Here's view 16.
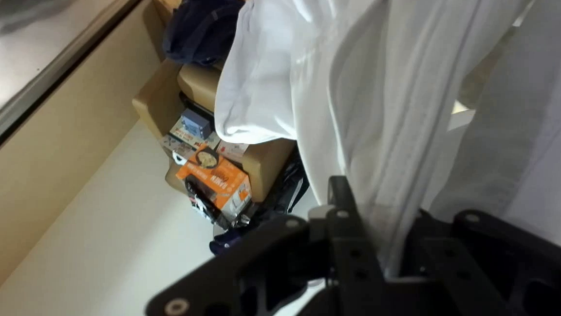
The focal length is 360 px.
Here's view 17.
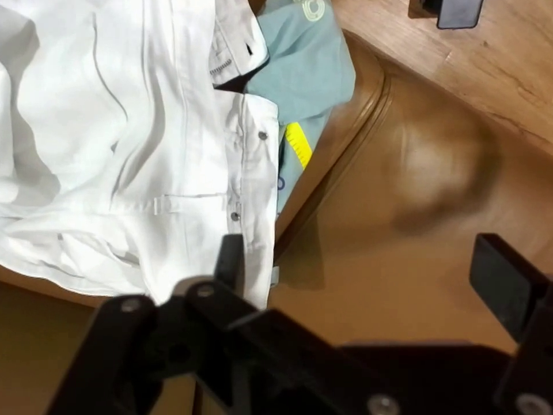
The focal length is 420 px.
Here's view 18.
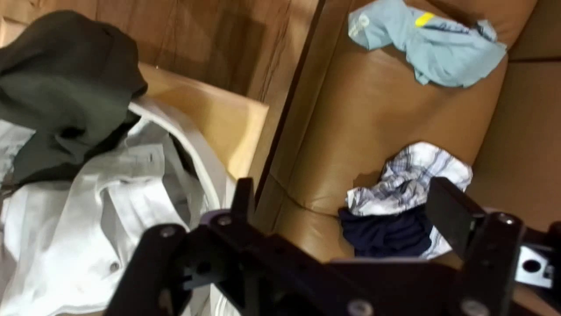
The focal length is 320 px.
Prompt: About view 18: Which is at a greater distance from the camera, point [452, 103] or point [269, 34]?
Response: Point [269, 34]

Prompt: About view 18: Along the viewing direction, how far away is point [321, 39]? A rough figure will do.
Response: 1002 mm

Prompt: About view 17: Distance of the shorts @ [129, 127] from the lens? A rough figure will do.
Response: 336 mm

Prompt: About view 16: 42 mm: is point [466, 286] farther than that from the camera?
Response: Yep

